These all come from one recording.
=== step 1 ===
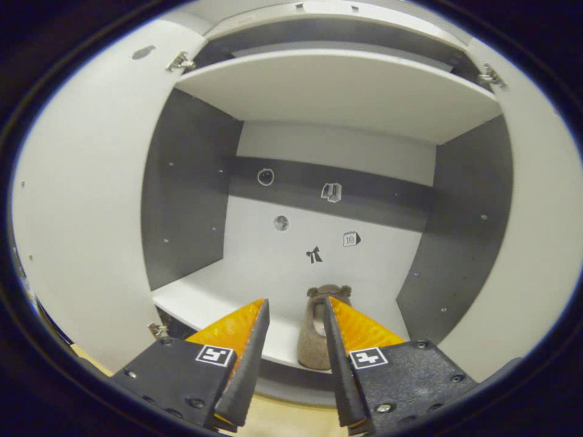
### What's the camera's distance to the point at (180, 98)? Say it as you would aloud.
Two hundred fifty-two millimetres.

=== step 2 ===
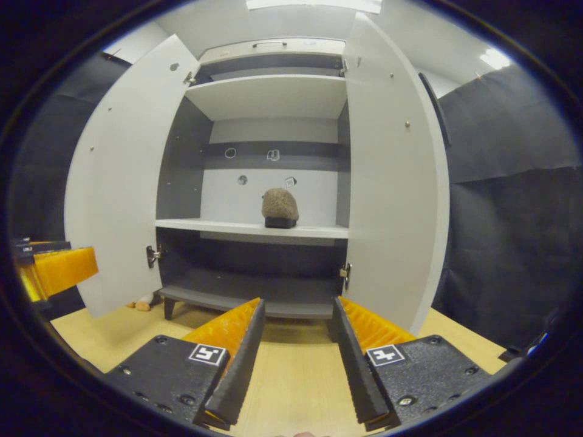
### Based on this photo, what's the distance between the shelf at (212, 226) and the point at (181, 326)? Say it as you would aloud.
Three hundred fifty-one millimetres.

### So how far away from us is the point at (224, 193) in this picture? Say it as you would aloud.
Six hundred seventy-one millimetres.

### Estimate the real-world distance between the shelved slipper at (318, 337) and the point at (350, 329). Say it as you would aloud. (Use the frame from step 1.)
One hundred nine millimetres.

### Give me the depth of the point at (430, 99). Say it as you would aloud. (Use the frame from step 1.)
One hundred eighty-two millimetres.

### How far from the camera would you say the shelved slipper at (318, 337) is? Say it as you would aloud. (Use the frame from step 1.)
One hundred seventy-six millimetres.

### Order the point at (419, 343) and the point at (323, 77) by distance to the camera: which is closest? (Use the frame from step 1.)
The point at (419, 343).

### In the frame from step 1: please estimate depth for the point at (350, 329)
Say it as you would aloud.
Ninety-five millimetres.

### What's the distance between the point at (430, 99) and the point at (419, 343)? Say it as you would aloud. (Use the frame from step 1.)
Three hundred thirty-five millimetres.

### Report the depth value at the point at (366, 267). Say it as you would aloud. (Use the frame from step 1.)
Four hundred seventeen millimetres.

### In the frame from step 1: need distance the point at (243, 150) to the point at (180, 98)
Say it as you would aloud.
Two hundred forty-six millimetres.

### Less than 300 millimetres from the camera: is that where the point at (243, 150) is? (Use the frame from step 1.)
No.

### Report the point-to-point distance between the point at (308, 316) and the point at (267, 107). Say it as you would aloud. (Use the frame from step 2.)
Seven hundred twenty-nine millimetres.

